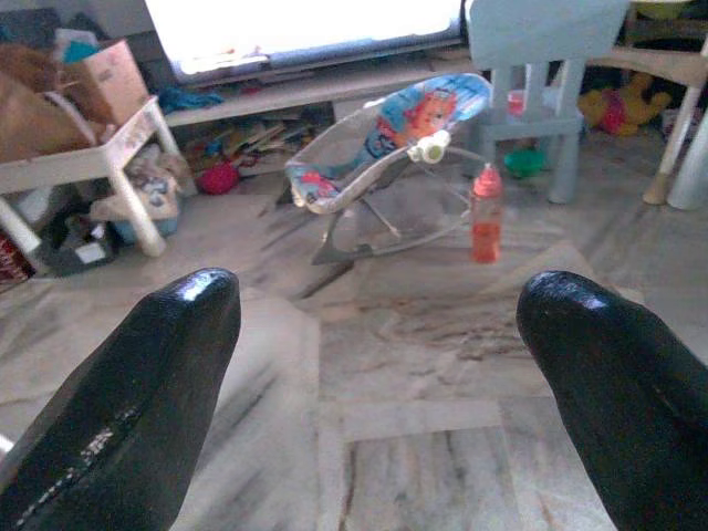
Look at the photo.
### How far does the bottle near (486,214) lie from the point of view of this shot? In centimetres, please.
116 centimetres

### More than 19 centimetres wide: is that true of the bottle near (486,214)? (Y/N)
N

